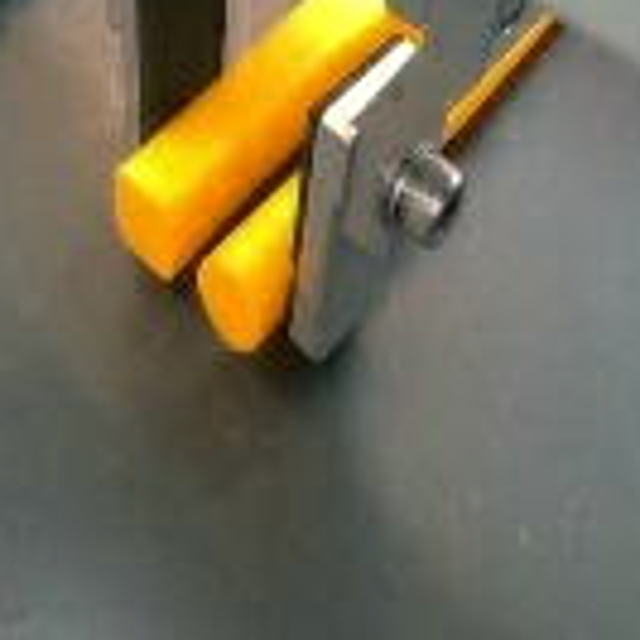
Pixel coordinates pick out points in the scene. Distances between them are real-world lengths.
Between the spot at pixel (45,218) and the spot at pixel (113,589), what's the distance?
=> around 0.067 m
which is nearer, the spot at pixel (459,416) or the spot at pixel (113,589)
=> the spot at pixel (113,589)
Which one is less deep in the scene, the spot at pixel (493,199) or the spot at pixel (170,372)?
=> the spot at pixel (170,372)
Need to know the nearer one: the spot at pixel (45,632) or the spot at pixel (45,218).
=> the spot at pixel (45,632)
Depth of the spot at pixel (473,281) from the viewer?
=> around 0.163 m
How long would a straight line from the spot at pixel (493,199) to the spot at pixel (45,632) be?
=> around 0.116 m
